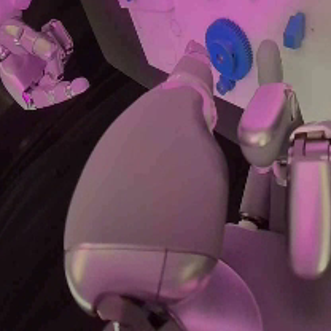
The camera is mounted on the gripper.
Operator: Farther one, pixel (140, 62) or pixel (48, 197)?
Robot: Looks like pixel (48, 197).
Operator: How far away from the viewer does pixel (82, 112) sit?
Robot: About 1071 mm.
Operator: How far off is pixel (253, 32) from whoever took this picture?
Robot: Roughly 178 mm.
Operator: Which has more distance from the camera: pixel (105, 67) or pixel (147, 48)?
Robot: It's pixel (105, 67).
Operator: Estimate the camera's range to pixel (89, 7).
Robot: The depth is 531 mm.
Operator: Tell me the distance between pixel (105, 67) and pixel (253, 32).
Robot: ~1151 mm
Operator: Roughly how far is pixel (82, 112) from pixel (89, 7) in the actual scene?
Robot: About 592 mm.
